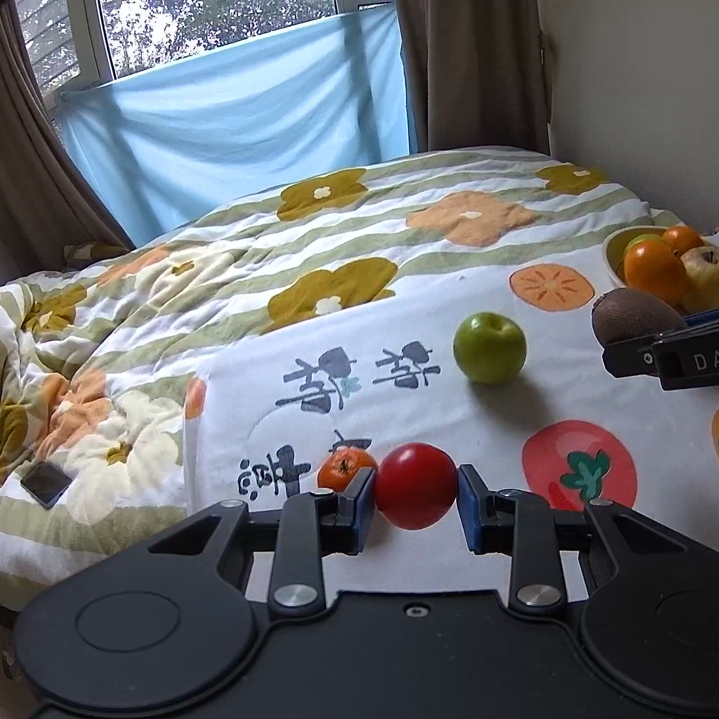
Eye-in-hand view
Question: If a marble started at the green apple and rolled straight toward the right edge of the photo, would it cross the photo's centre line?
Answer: No

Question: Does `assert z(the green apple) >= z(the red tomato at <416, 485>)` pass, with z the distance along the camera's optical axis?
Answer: Yes

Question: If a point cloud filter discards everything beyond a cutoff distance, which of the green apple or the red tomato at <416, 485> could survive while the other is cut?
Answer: The red tomato

